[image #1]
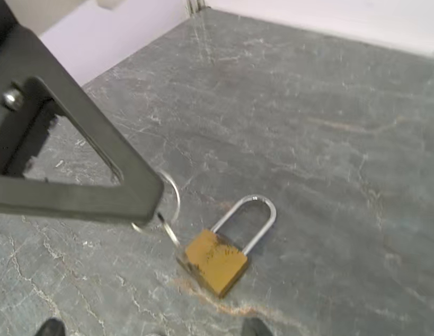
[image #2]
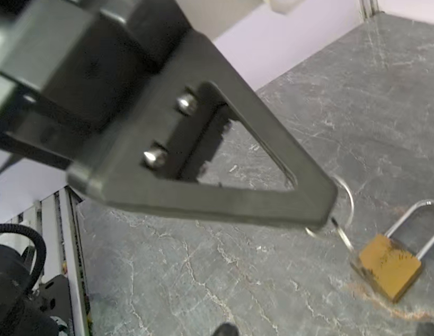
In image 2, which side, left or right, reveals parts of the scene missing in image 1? left
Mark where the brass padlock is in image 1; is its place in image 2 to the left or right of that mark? right
